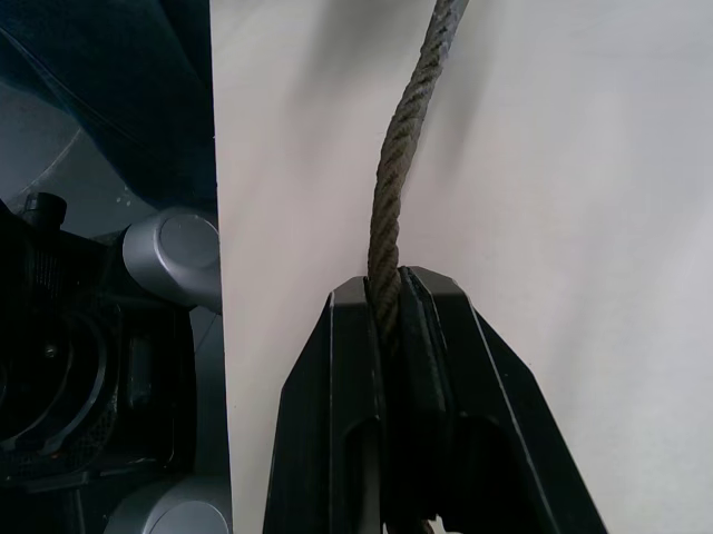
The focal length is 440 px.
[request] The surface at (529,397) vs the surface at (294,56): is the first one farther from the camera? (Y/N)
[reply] N
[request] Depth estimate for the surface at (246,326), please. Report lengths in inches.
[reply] The camera is separated from the surface at (246,326) by 6.6 inches.
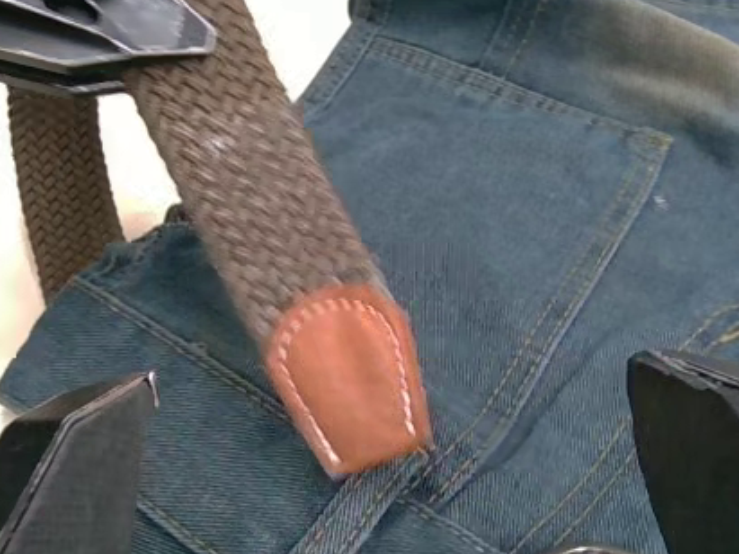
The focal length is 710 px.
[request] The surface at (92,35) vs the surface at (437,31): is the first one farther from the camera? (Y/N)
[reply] N
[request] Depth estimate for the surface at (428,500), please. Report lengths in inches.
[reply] The camera is separated from the surface at (428,500) by 6.3 inches.
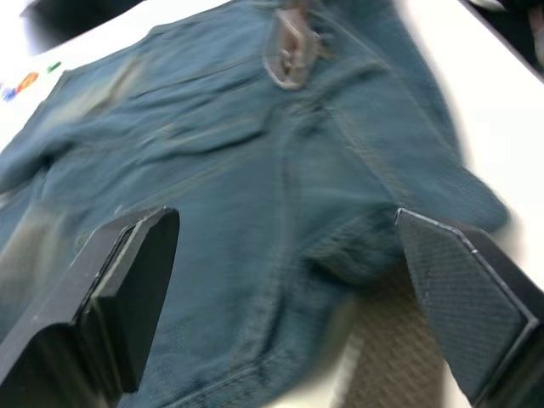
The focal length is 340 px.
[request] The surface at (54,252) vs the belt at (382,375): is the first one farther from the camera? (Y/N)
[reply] Y
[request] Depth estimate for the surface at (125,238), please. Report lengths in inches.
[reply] The camera is separated from the surface at (125,238) by 2.8 inches.
